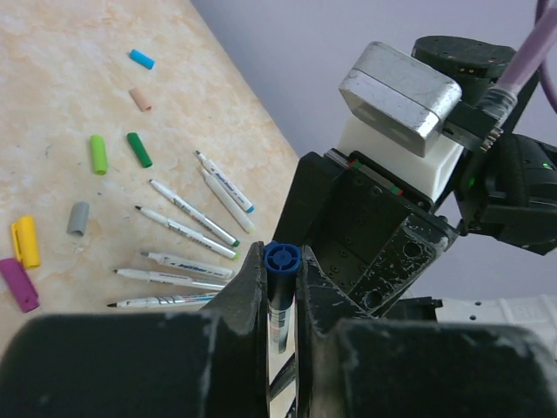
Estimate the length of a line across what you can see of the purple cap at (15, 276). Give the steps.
Physical size ≈ 4.1 cm
Edges: (5, 259), (34, 308)
Size in the image = √((34 - 5)² + (308 - 259)²) = 57 px
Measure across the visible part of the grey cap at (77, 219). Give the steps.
Physical size ≈ 3.0 cm
Edges: (75, 235), (81, 202)
Size in the image = √((81 - 75)² + (235 - 202)²) = 34 px
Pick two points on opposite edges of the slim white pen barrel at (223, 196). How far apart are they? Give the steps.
Physical size ≈ 10.4 cm
Edges: (202, 170), (252, 231)
Size in the image = √((252 - 202)² + (231 - 170)²) = 79 px
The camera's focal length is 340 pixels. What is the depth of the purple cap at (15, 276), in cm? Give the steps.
Distance = focal length · physical size / size in the image = 340 · 4.1 / 57 = 24.5 cm
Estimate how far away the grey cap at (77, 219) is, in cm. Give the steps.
Distance = focal length · physical size / size in the image = 340 · 3.0 / 34 = 30.0 cm
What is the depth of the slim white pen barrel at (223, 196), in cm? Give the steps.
Distance = focal length · physical size / size in the image = 340 · 10.4 / 79 = 44.8 cm
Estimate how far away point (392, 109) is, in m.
0.131
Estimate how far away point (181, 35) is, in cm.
57.0
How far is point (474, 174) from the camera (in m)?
0.237
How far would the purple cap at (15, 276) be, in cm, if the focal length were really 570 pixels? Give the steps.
Distance = focal length · physical size / size in the image = 570 · 4.1 / 57 = 41.0 cm
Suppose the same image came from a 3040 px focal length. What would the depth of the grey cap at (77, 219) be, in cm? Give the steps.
Distance = focal length · physical size / size in the image = 3040 · 3.0 / 34 = 268.2 cm
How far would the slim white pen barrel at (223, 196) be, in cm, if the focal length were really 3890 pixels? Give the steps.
Distance = focal length · physical size / size in the image = 3890 · 10.4 / 79 = 512.1 cm
